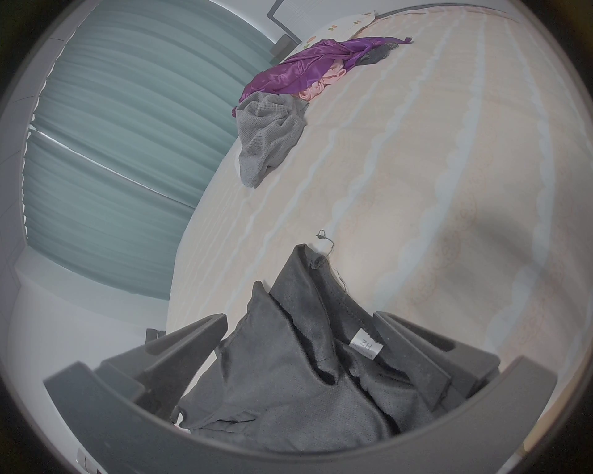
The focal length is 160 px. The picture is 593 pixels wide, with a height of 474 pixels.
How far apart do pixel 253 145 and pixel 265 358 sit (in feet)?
1.055

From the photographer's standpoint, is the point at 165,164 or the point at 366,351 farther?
the point at 165,164

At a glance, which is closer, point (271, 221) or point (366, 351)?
point (366, 351)

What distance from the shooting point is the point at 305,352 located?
0.343ft

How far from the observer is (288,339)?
11.9 cm

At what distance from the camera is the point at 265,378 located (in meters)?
0.121

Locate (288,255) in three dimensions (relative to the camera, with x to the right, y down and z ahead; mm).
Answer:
(-9, 20, 179)

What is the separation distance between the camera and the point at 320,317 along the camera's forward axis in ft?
0.363

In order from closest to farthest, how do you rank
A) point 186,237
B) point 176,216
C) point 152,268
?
1. point 186,237
2. point 176,216
3. point 152,268

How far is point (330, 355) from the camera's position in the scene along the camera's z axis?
93mm

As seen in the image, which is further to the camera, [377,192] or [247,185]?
[247,185]

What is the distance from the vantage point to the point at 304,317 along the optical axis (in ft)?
0.397

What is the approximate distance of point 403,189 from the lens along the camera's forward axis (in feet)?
0.363

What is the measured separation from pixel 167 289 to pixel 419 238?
8.722ft

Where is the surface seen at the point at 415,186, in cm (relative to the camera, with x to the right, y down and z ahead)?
(9.3, -4.0, 10.4)

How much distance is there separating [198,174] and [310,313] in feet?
5.263

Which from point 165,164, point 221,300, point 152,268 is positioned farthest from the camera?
point 152,268

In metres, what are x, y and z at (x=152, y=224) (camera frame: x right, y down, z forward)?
(-1.478, -0.134, 1.298)

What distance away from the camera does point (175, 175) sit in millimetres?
1175

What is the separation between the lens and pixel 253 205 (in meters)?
0.293

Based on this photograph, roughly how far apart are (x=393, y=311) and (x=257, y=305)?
13.8 cm

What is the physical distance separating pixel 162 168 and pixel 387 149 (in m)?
1.677

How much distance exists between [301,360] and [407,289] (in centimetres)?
9.0
